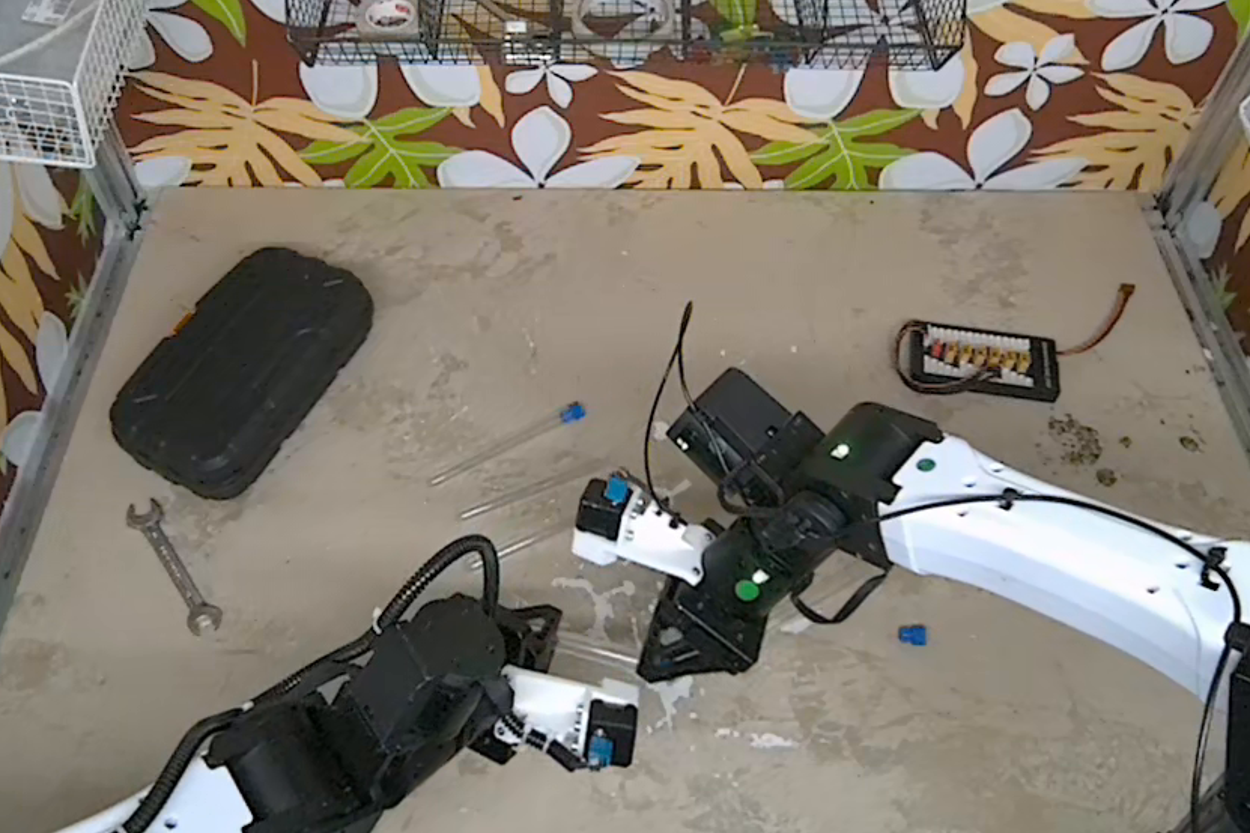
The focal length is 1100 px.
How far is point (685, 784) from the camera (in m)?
0.84
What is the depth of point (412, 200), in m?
1.23
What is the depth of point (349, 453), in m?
1.03
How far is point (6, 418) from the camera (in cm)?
104.0
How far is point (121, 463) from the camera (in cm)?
100.2
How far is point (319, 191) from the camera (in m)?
1.26
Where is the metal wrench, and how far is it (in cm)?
(203, 618), 92.4 cm
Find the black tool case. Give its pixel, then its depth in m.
(244, 372), 1.005 m
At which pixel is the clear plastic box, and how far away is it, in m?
(26, 2), 0.875 m
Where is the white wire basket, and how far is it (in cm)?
(5, 15), 87.3 cm
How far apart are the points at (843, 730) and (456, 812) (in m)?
0.31
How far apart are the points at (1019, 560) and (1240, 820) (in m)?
0.14
